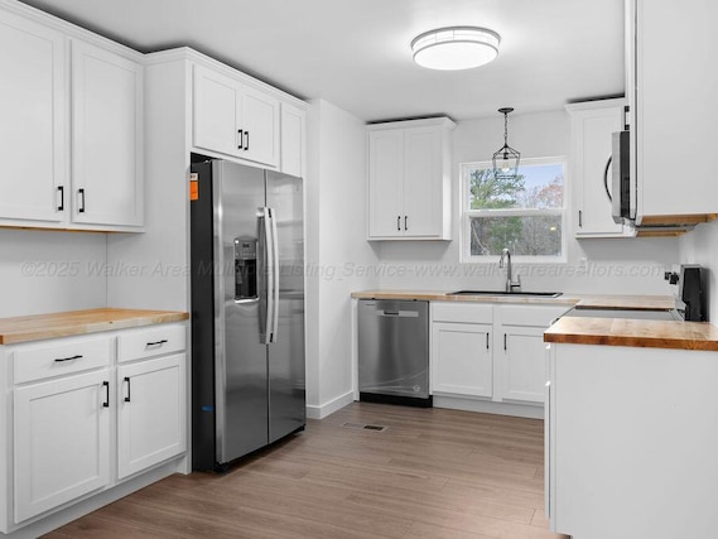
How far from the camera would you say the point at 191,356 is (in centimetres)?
338

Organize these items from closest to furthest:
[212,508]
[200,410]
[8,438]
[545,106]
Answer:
[8,438]
[212,508]
[200,410]
[545,106]

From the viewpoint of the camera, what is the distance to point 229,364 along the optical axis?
3.35m

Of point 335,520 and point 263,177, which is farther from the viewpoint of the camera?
point 263,177

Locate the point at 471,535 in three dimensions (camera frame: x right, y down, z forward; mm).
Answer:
(483, 1147, 2591)

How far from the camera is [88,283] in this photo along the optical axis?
3483mm

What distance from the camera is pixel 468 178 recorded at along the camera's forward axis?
5496mm

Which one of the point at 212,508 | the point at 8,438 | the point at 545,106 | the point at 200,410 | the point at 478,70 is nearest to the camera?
the point at 8,438

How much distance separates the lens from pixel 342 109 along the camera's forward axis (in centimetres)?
492

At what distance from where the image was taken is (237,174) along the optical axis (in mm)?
3417

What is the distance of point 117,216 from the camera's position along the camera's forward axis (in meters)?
3.29

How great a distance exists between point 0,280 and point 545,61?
336 cm

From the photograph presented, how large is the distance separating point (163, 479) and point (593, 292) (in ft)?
11.8

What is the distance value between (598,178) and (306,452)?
2983 mm

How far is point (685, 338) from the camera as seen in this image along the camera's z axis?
2120mm

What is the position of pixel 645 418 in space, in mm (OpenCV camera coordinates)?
(1020, 531, 2163)

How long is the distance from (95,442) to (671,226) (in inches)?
118

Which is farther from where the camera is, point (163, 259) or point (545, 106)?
point (545, 106)

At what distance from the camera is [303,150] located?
4521 mm

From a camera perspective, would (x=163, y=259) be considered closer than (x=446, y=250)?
Yes

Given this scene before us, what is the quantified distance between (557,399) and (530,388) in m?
2.32

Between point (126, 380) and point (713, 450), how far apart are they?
2514mm

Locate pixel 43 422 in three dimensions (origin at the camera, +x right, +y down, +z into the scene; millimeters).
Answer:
(-1346, 651, 2513)
